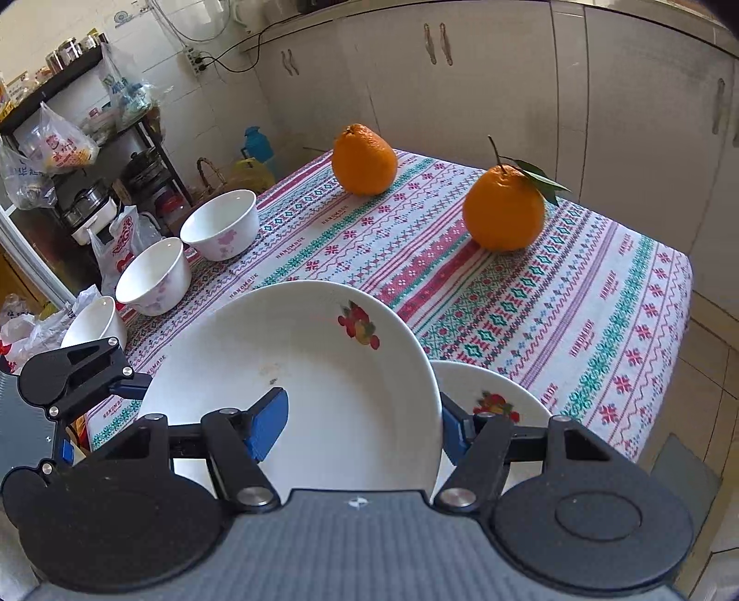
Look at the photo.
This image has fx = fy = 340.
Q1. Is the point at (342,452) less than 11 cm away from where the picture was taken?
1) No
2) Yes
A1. 1

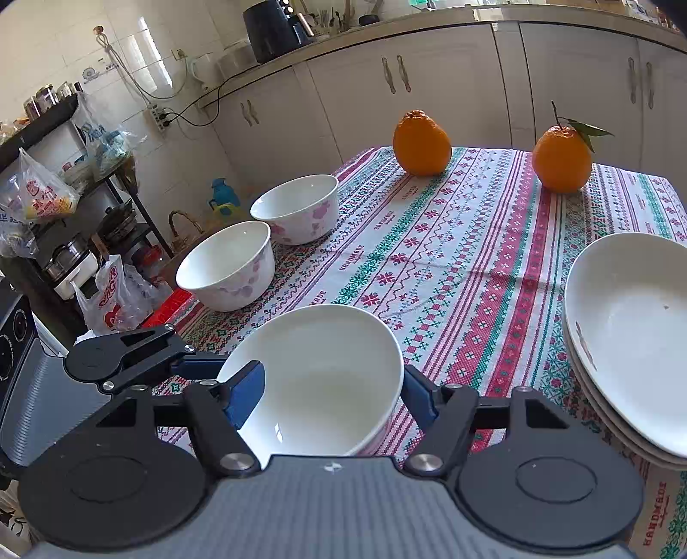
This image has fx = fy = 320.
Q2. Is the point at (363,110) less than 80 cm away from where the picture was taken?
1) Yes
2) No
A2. 2

